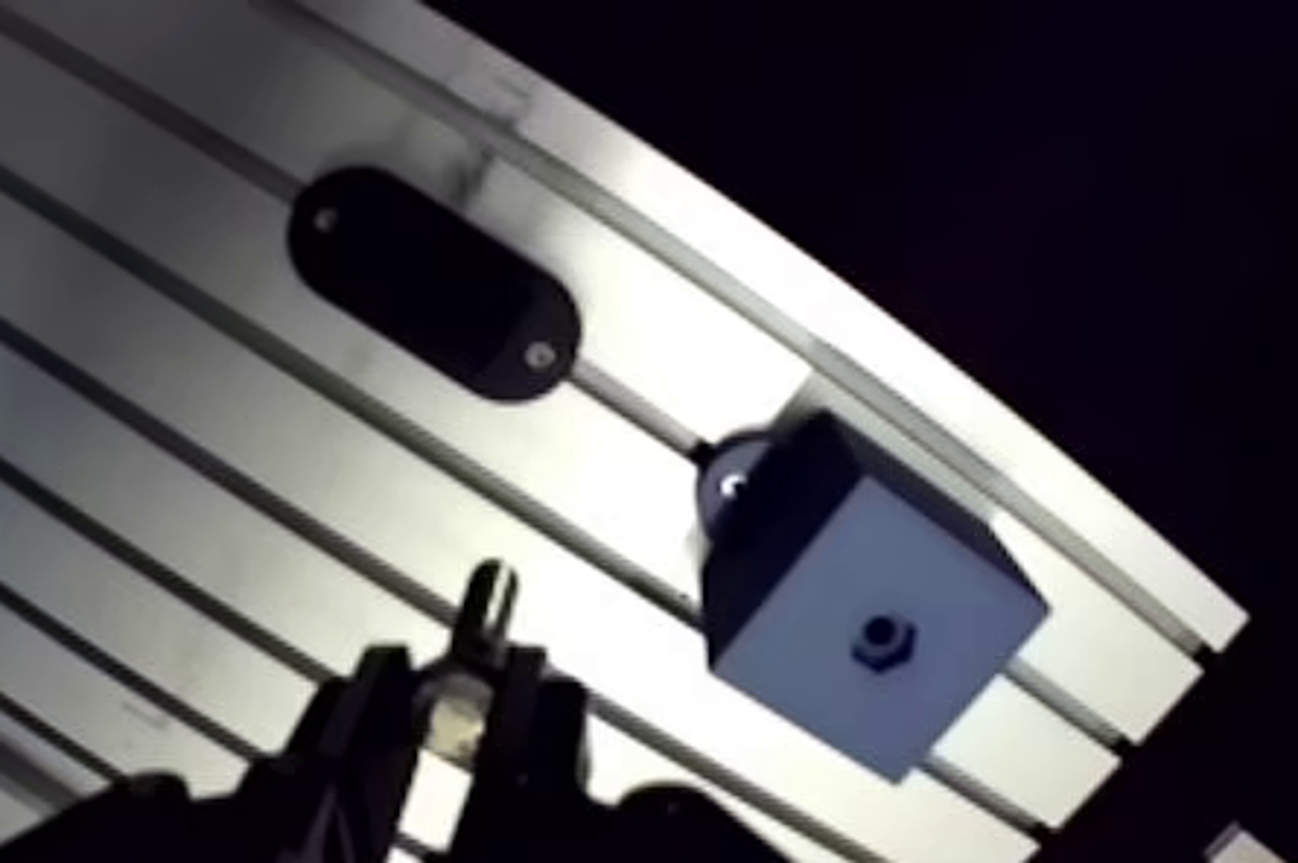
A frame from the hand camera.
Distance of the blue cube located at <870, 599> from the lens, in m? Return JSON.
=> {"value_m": 0.315}
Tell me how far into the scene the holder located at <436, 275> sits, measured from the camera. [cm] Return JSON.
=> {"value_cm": 33.6}
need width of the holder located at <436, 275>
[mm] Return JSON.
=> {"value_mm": 44}
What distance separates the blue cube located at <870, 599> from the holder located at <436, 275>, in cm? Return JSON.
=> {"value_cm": 16.5}
